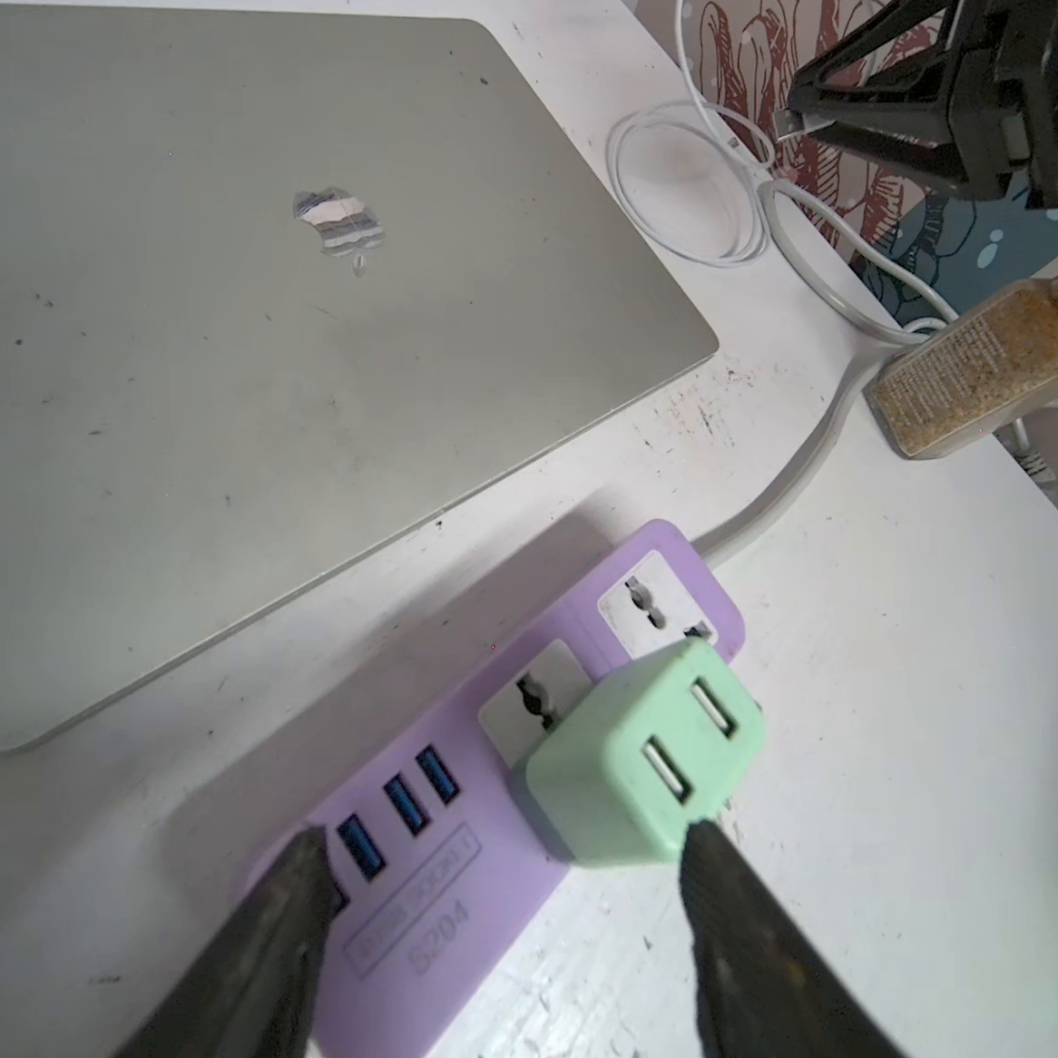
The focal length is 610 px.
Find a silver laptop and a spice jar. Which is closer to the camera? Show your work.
Silver laptop: at (186, 287), depth ≈ 18.6 cm
Spice jar: at (1033, 344), depth ≈ 28.6 cm
Comparison: 18.6 < 28.6
Answer: silver laptop
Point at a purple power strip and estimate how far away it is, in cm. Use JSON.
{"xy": [427, 922], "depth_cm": 12.9}
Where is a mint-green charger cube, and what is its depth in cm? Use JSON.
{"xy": [640, 763], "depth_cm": 11.5}
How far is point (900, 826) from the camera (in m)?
0.235
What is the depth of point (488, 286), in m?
0.243
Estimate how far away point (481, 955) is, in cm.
13.0
